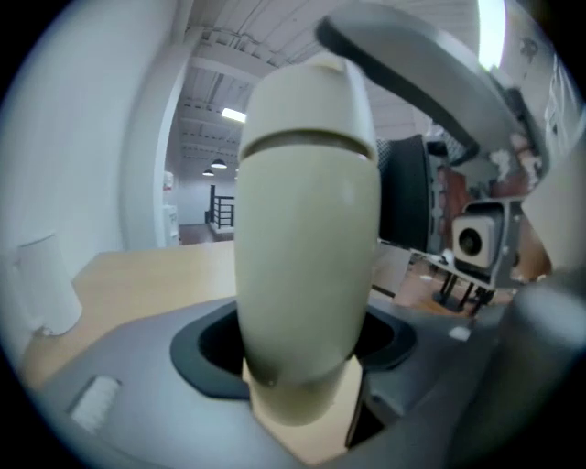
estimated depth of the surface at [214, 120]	237 cm
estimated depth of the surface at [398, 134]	232 cm
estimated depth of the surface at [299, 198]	7 cm
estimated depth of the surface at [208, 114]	218 cm
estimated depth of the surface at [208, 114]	221 cm
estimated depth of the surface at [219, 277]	45 cm
